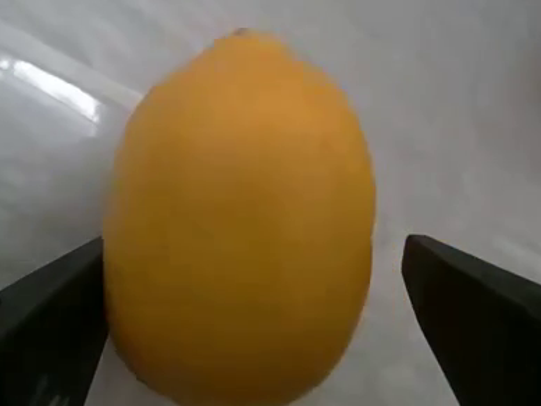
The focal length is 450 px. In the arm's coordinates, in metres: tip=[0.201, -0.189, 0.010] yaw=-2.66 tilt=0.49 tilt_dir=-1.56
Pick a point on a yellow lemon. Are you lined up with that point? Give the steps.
Yellow lemon: at (239, 218)
Spot straight below the gripper: (265, 256)
Offset right in the picture ≈ -0.015 m
Offset up in the picture ≈ 0.009 m
Picture right, in the arm's axes = (cos(yaw), sin(yaw)) = (cos(-2.66), sin(-2.66)) = (-0.886, -0.463)
Picture up, in the arm's axes = (-sin(yaw), cos(yaw)) = (0.463, -0.886)
Move = offset right × picture right + offset up × picture up = -0.015 × (-0.886, -0.463) + 0.009 × (0.463, -0.886) = (0.017, -0.001) m
Goal = tip + move = (0.201, -0.189) + (0.017, -0.001) = (0.218, -0.190) m
Distance to move = √(0.017² + (-0.001)²) = 0.017 m
Lined up (within 0.02 m)? 0.017 < 0.02, so yes
